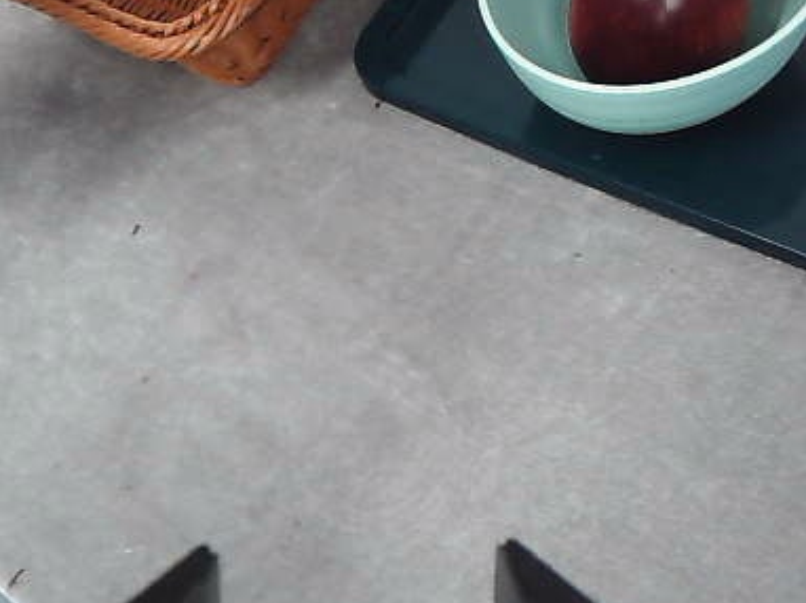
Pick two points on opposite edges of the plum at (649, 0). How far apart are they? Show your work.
Physical size ≈ 5.8 cm
Opposite edges: (572, 0), (747, 0)
Apparent size = 747 − 572 = 175 px
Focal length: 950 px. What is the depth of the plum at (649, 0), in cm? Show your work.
Depth = focal length × physical size ÷ apparent size = 950 × 5.8 ÷ 175 = 31.5 cm
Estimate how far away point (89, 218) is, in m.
0.442
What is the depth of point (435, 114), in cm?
39.9
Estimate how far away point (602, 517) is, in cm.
31.2
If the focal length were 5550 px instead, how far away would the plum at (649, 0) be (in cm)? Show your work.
Depth = focal length × physical size ÷ apparent size = 5550 × 5.8 ÷ 175 = 183.9 cm
